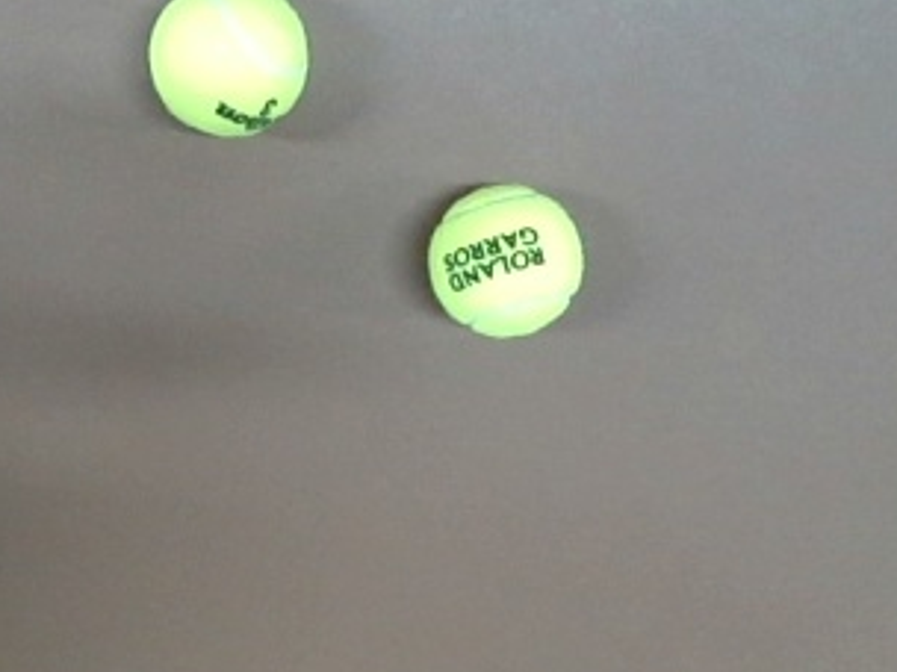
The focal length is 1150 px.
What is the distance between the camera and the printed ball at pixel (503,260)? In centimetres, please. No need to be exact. 49 centimetres
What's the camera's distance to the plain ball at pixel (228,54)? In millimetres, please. 465 millimetres
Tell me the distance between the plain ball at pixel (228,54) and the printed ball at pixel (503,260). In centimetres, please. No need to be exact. 14 centimetres
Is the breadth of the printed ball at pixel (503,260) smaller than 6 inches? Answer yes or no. yes
